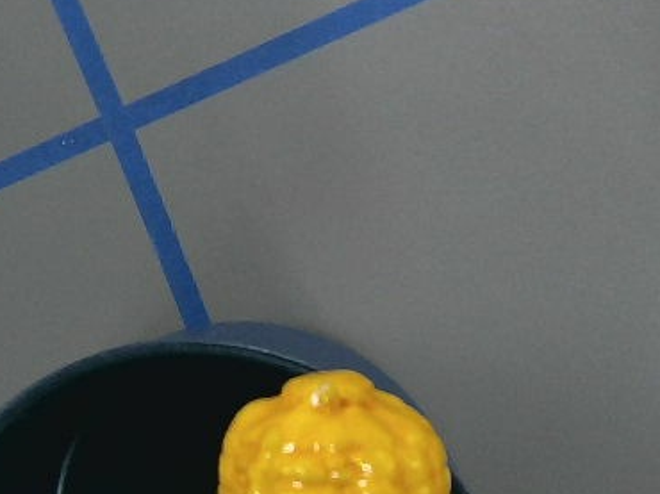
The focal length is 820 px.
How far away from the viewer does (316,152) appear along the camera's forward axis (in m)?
0.28

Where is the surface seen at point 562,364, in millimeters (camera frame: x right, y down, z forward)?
(78, 39, 284)

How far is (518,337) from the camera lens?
284 millimetres

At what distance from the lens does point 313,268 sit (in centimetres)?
28.5

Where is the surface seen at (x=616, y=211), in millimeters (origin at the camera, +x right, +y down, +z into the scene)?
(94, -12, 281)

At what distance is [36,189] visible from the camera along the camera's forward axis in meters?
0.29

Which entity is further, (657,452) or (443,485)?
(657,452)

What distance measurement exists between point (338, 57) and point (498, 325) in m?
0.11

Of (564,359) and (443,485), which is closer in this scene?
(443,485)

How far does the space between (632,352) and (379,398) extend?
0.522ft

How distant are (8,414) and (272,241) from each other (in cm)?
10.4

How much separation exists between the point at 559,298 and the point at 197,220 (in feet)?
0.41

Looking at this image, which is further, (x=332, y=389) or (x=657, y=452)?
(x=657, y=452)

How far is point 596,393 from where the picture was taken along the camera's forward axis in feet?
0.93

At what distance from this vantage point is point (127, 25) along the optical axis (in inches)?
11.15

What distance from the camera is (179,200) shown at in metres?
0.28

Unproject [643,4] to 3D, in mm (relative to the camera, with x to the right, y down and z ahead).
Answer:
(102, -79, 277)

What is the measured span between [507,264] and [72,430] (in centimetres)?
15.7

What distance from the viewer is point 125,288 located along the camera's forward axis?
11.32 inches

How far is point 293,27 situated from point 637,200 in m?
0.13

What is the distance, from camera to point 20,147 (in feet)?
0.94
